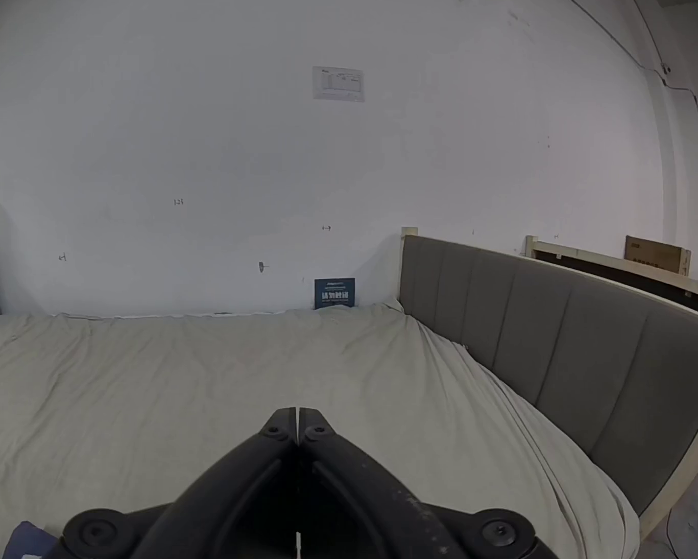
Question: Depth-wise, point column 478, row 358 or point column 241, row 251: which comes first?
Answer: point column 478, row 358

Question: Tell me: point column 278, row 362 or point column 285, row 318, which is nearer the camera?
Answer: That's point column 278, row 362.

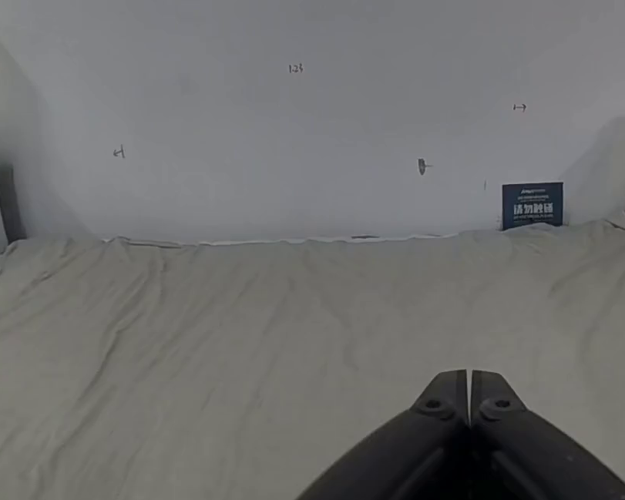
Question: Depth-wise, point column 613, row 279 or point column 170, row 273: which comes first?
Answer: point column 613, row 279

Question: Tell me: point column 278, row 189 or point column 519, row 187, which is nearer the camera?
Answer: That's point column 519, row 187.

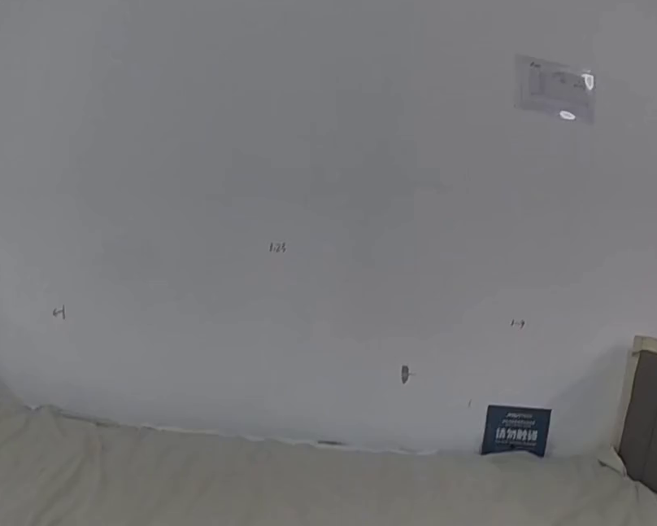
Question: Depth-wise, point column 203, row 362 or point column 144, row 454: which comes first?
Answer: point column 144, row 454

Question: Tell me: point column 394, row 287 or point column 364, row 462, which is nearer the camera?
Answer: That's point column 364, row 462.

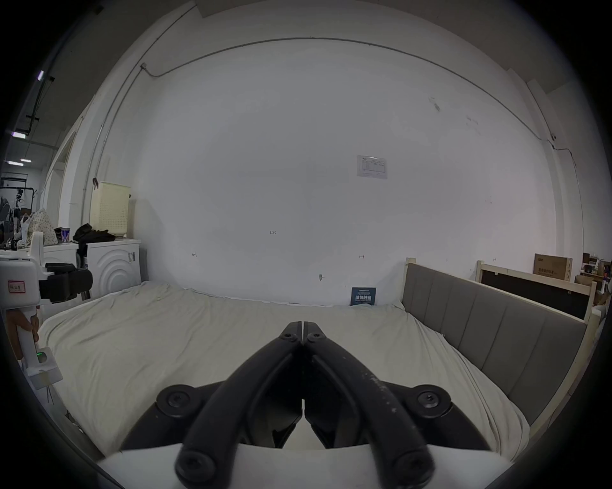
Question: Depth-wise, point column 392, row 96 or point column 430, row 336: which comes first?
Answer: point column 430, row 336

